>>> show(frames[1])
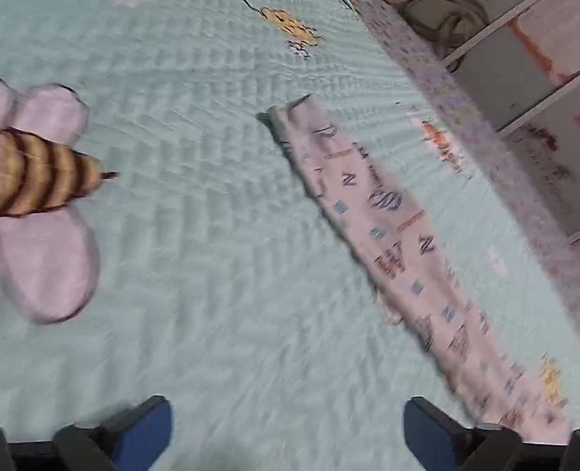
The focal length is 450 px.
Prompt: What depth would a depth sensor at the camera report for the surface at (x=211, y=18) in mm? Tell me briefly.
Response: Approximately 389 mm.

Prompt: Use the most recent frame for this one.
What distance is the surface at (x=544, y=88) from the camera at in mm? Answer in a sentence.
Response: I'd say 1975 mm.

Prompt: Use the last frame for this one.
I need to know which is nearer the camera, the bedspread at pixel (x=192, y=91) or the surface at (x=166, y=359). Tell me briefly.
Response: The surface at (x=166, y=359), by the look of it.

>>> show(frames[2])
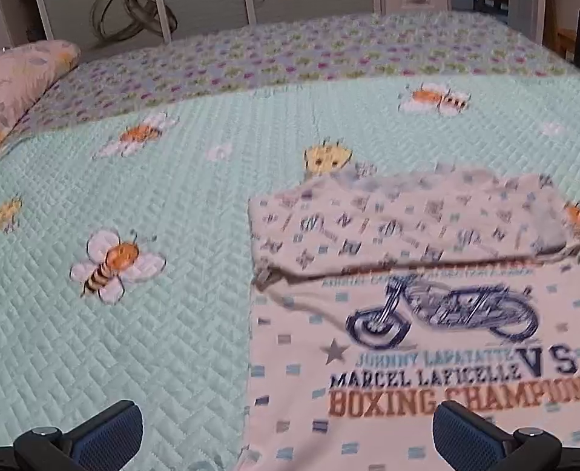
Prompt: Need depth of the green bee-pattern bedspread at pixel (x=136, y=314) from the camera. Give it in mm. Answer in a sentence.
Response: I'd say 459 mm.

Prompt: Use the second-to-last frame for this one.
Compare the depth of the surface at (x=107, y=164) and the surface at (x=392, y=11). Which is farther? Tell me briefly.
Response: Farther: the surface at (x=392, y=11)

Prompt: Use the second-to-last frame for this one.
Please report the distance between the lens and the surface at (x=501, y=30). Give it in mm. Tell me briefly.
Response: About 1974 mm.

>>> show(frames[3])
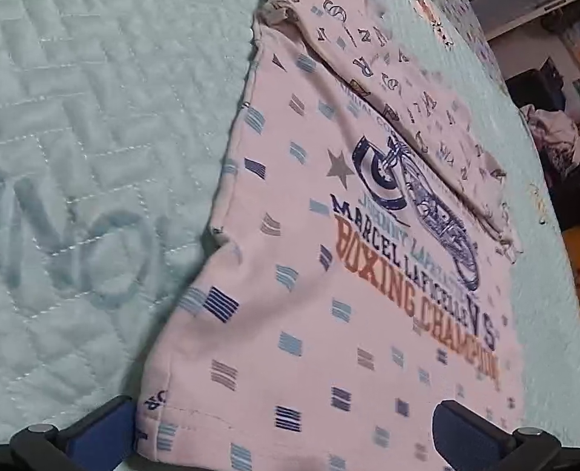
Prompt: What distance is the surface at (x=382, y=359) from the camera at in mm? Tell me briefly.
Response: Looks like 237 mm.

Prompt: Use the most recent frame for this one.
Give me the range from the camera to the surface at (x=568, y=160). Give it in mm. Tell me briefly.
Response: Approximately 1773 mm.

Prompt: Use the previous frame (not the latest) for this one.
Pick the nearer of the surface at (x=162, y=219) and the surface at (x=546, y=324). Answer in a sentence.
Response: I'd say the surface at (x=546, y=324).

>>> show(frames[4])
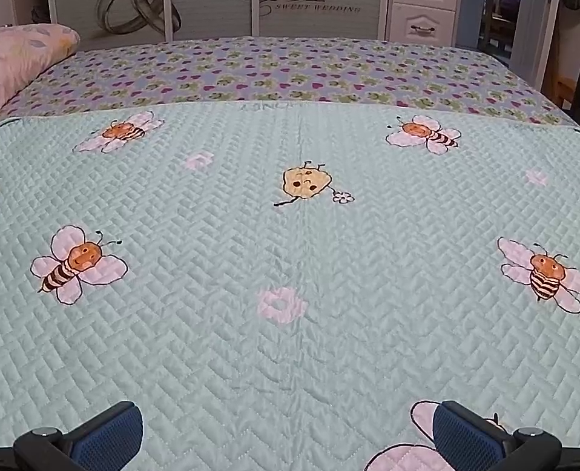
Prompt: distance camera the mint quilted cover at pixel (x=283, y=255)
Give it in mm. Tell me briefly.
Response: About 526 mm.

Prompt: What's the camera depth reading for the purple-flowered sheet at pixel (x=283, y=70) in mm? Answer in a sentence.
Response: That's 1187 mm.

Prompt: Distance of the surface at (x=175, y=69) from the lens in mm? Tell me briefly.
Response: 1225 mm.

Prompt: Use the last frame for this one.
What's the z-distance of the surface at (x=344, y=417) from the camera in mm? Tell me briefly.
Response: Approximately 351 mm.

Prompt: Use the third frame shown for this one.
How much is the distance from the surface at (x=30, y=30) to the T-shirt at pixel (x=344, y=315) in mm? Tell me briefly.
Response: About 200 mm.

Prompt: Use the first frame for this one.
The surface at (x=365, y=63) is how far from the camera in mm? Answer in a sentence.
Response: The camera is 646 mm from the surface at (x=365, y=63).

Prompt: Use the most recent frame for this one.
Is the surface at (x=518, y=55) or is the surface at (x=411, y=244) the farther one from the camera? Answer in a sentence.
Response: The farther one is the surface at (x=518, y=55).

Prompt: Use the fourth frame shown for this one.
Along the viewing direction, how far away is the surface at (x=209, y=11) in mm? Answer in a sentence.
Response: It's roughly 2271 mm from the lens.

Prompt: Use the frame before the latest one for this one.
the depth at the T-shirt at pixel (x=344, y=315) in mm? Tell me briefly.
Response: 226 mm from the camera.

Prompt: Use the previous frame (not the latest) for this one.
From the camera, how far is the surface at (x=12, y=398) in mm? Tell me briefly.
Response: Roughly 107 mm.

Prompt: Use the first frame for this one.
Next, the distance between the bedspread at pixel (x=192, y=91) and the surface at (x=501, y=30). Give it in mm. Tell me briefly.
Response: Estimated: 2248 mm.

